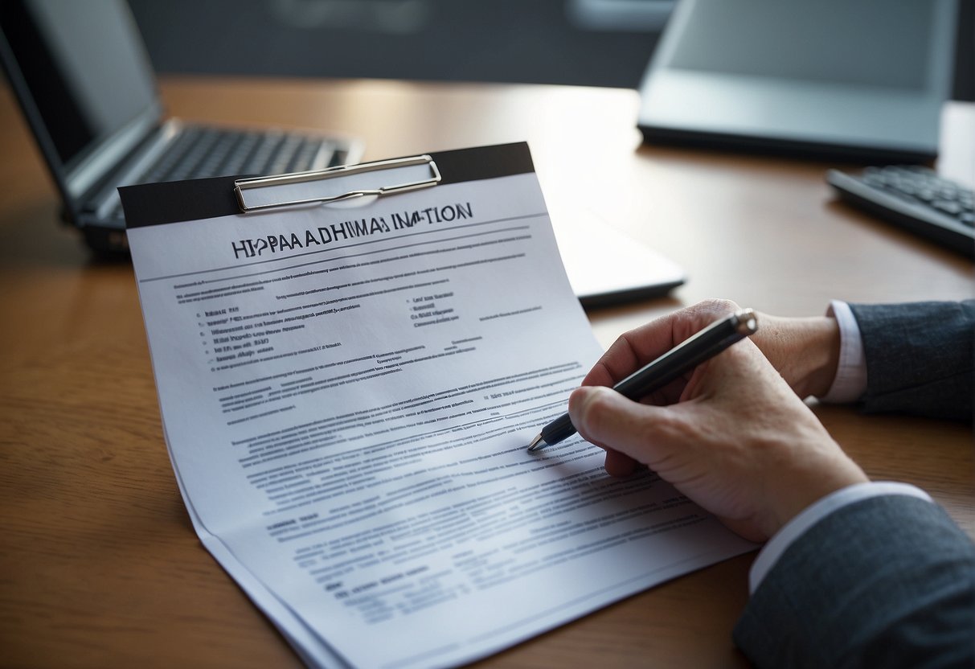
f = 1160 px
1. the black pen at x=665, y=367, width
My estimate is 1.2 cm.
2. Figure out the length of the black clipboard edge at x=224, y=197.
close to 21.2 cm
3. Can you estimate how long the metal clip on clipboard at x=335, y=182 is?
It's about 11.0 cm long.
